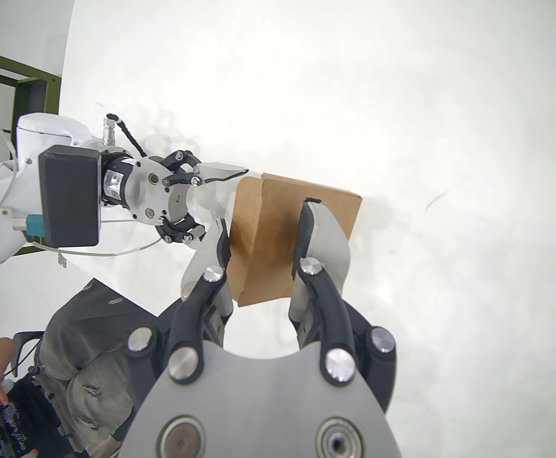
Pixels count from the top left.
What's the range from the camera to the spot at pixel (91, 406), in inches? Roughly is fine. 21 in.
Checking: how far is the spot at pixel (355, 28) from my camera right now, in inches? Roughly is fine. 8 in.
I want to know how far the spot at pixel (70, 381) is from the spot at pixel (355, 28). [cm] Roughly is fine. 96 cm.
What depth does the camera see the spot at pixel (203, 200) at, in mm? 300 mm.
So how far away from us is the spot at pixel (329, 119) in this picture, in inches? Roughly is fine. 9 in.
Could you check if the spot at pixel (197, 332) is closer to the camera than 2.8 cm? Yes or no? No.
